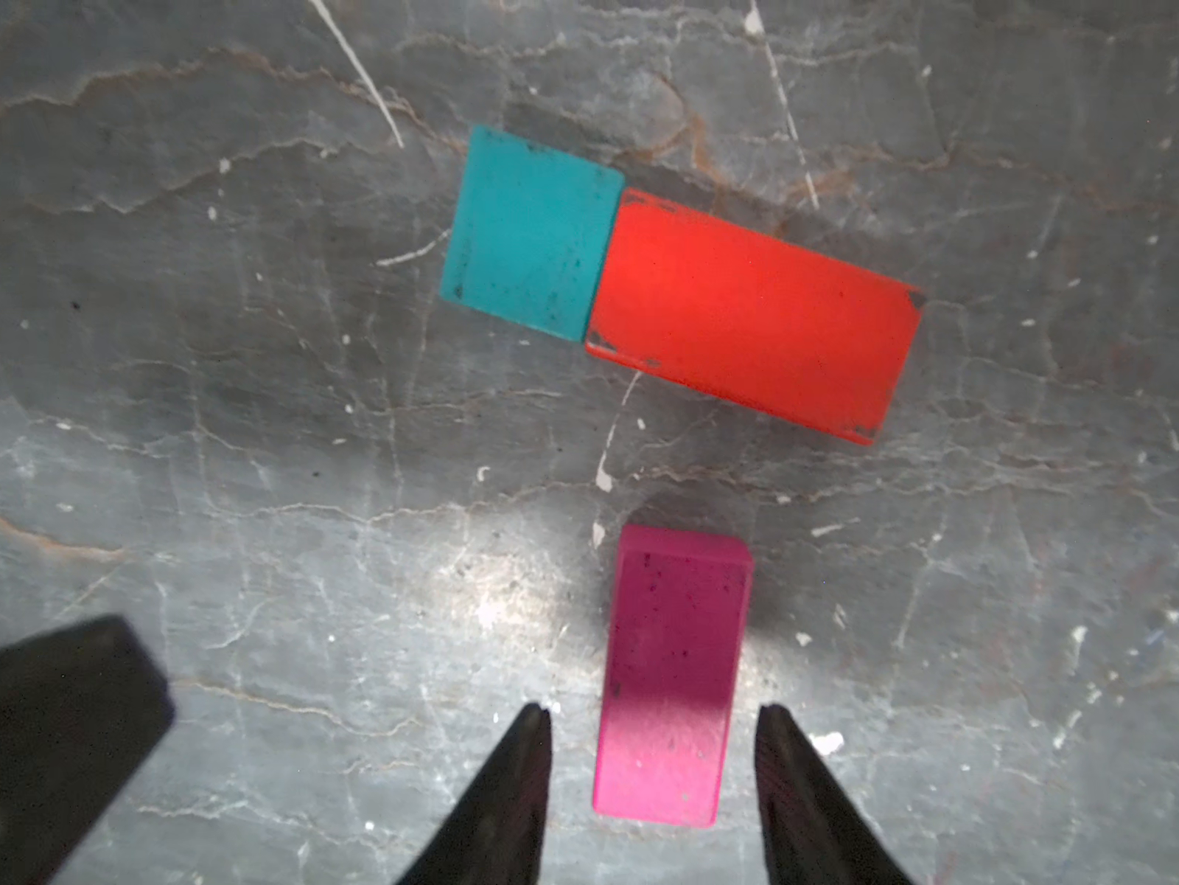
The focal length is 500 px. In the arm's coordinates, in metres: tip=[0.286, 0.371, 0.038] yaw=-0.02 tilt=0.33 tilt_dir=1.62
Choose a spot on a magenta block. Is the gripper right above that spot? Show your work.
Magenta block: pixel (674, 667)
Where the gripper would land: (663, 696)
Gap right in the image ≈ 0.002 m
Gap up in the image ≈ 0.006 m
Image right, in the arm's axes = (cos(yaw), sin(yaw)) = (cos(-0.02), sin(-0.02)) = (1.000, -0.020)
Image up, in the arm's axes = (-sin(yaw), cos(yaw)) = (0.020, 1.000)
Move = gap right × image right + gap up × image up = 0.002 × (1.000, -0.020) + 0.006 × (0.020, 1.000) = (0.002, 0.006) m
Goal = tip + move = (0.286, 0.371) + (0.002, 0.006) = (0.288, 0.377) m
Length of the move = √(0.002² + 0.006²) = 0.006 m
Lined up (within 0.02 m)? 0.006 < 0.02, so yes
